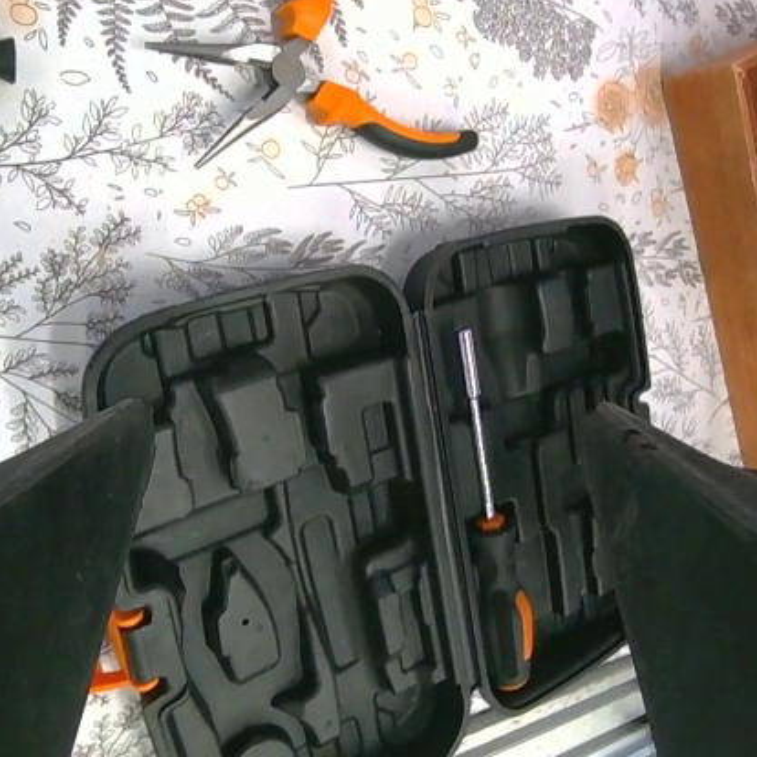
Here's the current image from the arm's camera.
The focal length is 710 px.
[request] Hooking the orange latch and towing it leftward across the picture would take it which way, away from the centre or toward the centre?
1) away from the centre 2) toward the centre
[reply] 1
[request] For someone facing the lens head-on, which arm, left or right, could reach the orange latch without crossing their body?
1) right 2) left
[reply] 1
